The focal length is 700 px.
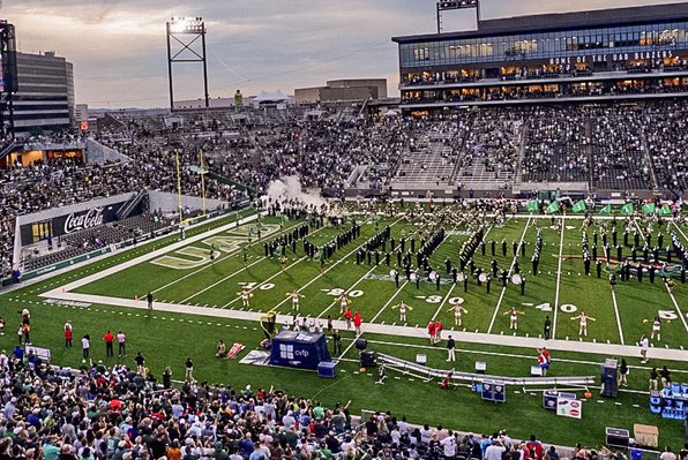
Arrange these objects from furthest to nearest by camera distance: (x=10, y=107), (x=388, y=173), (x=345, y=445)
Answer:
(x=388, y=173) → (x=10, y=107) → (x=345, y=445)

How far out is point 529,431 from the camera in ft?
54.8

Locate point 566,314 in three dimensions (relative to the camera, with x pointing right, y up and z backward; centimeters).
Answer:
(751, -276, -2490)

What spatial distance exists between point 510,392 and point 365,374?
13.0 feet

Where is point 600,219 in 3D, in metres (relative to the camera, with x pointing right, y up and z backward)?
(15.34, 0.80, -43.29)

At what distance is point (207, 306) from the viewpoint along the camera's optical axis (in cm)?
2726

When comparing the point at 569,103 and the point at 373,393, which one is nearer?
the point at 373,393

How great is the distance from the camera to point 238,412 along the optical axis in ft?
49.9

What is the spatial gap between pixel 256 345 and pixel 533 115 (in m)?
53.7

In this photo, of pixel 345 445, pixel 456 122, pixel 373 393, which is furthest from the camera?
pixel 456 122

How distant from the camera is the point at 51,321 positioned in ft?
85.7

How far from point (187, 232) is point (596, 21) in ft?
175

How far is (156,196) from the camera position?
4977 cm

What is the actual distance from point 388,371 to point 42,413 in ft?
32.2

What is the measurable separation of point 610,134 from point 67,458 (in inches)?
2284

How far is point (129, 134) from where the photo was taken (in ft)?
224

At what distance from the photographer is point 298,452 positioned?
41.2 ft

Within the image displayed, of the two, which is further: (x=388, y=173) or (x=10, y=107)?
(x=388, y=173)

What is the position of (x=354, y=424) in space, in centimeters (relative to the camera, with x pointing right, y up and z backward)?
(20, -435, -1650)

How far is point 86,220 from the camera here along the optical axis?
4251cm

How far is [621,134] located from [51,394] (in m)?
55.6

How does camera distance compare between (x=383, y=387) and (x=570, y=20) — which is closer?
(x=383, y=387)

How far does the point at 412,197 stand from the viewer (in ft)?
176
